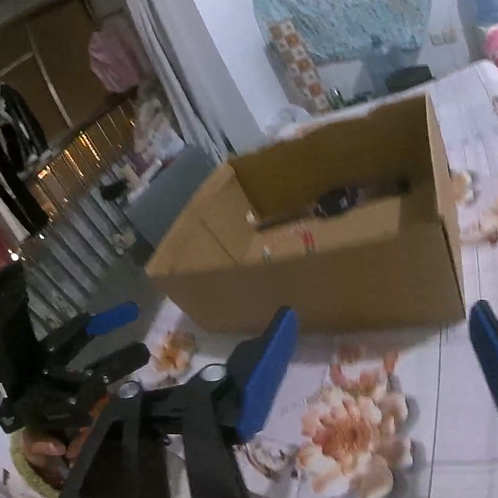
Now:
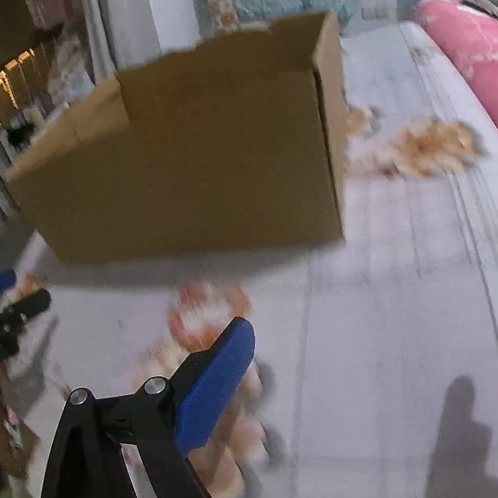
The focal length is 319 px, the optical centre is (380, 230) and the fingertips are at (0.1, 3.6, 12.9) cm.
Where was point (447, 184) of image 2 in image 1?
out of view
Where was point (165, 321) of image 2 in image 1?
[326, 372]
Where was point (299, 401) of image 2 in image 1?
[436, 422]
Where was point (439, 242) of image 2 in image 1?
out of view
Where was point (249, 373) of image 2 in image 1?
[399, 405]
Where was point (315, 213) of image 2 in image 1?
[444, 299]
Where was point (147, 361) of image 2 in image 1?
[313, 402]
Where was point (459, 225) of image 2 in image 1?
out of view
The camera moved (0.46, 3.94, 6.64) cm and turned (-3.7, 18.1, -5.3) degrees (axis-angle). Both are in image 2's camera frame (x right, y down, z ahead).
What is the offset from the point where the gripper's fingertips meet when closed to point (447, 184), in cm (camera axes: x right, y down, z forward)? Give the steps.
Same point in image 1: out of view, so can't triangulate
Depth ≈ 21.8 cm
Right of the camera = (x - centre x) * depth / focal length = (447 - 380) * 21.8 / 319 = 4.6 cm
Down from the camera = (y - centre y) * depth / focal length = (184 - 230) * 21.8 / 319 = -3.1 cm
Offset = (right, down, depth) - fingertips = (4.6, -3.1, 21.8) - (0.1, 3.6, 12.9) = (4.5, -6.7, 8.9) cm
Is that point where the fingertips would close? no
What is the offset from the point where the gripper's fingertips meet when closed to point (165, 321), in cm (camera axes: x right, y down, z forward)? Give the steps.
Same point in image 1: (326, 372)
Lens distortion: too large to triangulate
Depth ≈ 16.6 cm
Right of the camera ≈ -13.9 cm
Down from the camera ≈ 5.9 cm
Offset = (right, down, depth) - fingertips = (-13.9, 5.9, 16.6) - (0.1, 3.6, 12.9) = (-14.0, 2.3, 3.7) cm
Is that point where the fingertips would close? no
